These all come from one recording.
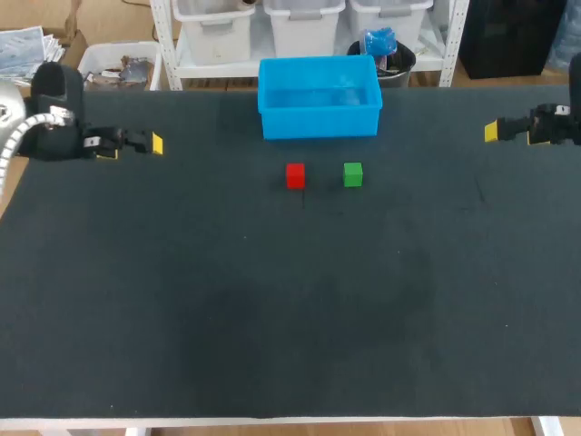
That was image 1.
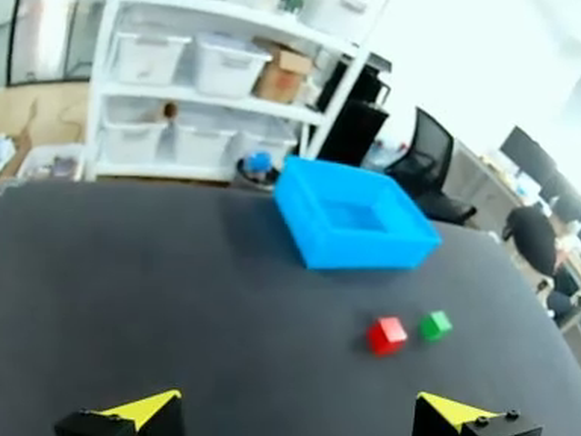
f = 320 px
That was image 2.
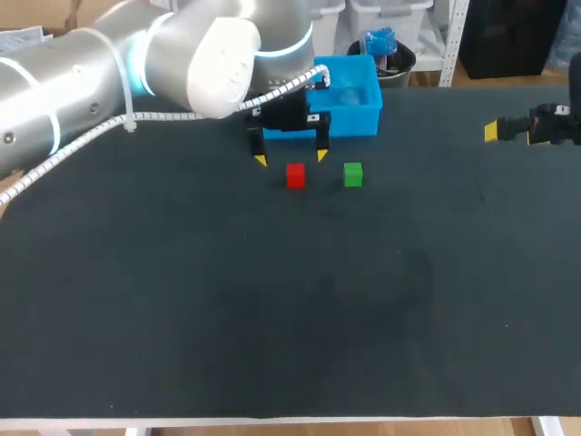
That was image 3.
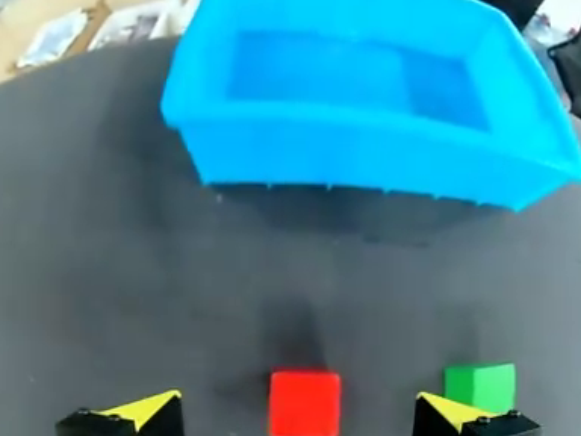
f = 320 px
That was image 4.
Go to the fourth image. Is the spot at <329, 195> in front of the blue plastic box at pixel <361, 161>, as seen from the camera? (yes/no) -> no
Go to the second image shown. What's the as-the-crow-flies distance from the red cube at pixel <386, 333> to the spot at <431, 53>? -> 2450 mm
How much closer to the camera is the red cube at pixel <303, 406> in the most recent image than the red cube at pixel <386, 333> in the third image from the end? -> 213 mm
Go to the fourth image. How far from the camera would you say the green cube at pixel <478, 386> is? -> 122 mm
